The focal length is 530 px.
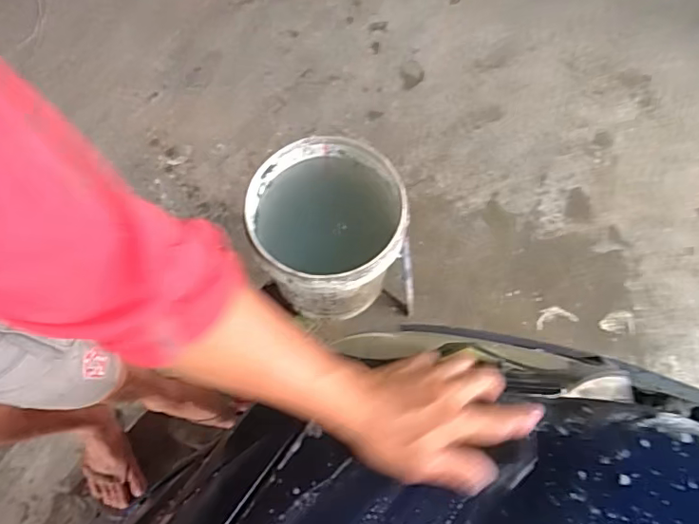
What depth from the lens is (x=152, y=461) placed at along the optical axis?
111.3 cm

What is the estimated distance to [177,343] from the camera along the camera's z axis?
0.35 metres

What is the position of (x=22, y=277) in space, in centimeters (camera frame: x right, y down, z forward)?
(-16.4, 0.8, 25.6)

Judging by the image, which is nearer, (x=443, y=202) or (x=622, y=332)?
(x=622, y=332)

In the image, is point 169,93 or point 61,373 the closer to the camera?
point 61,373

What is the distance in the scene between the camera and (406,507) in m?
0.47

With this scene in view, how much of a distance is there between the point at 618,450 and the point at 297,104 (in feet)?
6.34

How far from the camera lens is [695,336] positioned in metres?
1.85

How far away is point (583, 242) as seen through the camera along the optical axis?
1969 mm

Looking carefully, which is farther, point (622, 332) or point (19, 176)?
point (622, 332)

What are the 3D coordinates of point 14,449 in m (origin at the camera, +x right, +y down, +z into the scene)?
(-1.040, 0.582, 1.584)

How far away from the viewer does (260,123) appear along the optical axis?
2.15 metres

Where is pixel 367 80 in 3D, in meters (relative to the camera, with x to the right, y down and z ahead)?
(0.071, -0.771, 2.260)

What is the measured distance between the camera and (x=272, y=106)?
2194mm

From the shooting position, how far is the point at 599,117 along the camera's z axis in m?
2.25

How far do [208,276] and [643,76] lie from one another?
2.58 m

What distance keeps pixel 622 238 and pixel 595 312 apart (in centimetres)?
33.0

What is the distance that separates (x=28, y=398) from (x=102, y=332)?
379mm

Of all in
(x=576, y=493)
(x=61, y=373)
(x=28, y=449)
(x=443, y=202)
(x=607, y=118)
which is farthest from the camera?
(x=607, y=118)

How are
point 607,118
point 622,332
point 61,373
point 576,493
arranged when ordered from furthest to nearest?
point 607,118, point 622,332, point 61,373, point 576,493

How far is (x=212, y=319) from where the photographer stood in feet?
1.17

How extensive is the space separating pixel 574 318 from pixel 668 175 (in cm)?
77.5

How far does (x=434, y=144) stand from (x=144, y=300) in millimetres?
1928
